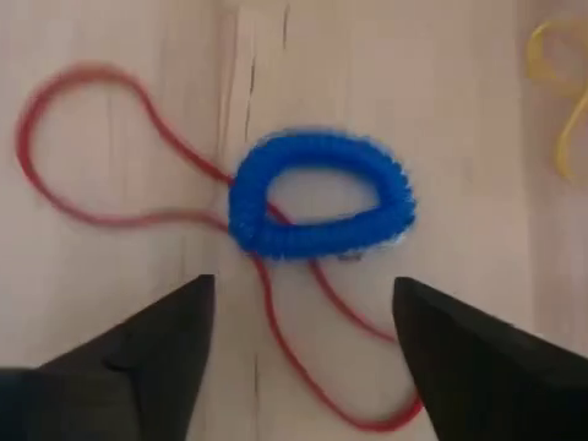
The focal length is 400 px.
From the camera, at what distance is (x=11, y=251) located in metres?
0.104

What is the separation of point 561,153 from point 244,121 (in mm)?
120

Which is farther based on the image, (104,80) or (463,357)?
(104,80)

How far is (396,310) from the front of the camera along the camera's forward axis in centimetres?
10.8

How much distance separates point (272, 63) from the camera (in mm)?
131

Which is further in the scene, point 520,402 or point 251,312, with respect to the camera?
point 251,312

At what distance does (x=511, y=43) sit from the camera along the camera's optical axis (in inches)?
6.15

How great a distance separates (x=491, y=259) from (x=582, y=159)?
5.8cm

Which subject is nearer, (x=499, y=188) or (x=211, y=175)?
(x=211, y=175)

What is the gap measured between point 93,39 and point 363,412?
0.141m

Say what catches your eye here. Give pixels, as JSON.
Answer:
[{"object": "thin red band", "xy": [118, 159]}, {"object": "blue coiled band", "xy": [321, 210]}]

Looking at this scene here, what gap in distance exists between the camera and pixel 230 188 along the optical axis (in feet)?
0.386

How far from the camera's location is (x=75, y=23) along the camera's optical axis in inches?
4.65

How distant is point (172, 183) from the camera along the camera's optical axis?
0.385 ft

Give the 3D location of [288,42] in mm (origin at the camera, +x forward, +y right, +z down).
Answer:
(134, -2, -60)

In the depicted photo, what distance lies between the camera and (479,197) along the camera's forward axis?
14.2 cm

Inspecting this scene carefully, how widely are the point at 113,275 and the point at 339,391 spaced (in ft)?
0.246

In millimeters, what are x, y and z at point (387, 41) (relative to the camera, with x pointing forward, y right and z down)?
(143, 33, -64)
